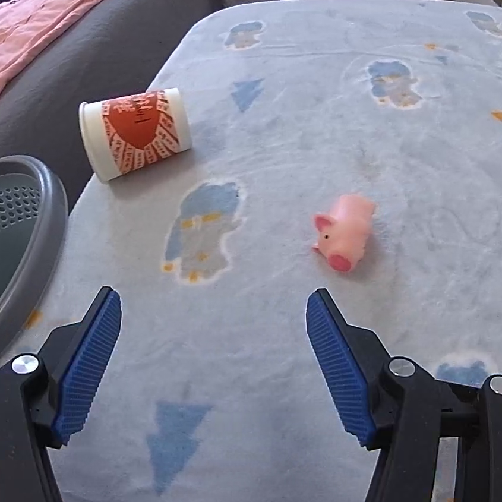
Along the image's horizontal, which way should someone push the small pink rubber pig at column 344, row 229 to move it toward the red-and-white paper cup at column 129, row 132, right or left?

left

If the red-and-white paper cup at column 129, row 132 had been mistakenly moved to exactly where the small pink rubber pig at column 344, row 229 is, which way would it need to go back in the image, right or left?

left

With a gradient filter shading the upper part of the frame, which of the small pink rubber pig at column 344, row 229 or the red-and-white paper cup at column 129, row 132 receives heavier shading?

the red-and-white paper cup

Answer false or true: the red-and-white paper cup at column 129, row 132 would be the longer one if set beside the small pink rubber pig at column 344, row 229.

true

